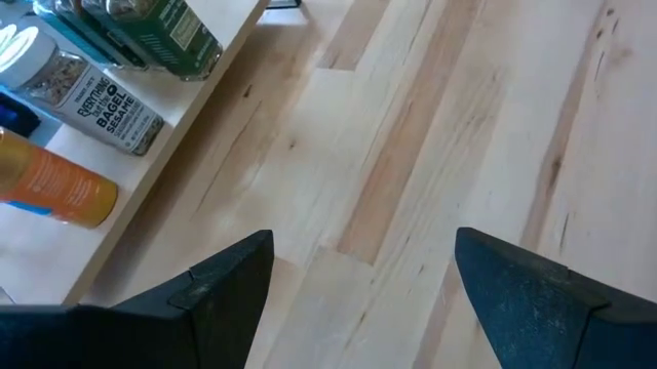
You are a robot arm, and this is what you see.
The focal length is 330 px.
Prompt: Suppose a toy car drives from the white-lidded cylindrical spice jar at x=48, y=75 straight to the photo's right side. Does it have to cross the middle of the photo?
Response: yes

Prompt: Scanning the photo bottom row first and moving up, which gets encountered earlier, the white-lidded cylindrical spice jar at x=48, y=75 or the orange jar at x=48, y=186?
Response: the orange jar

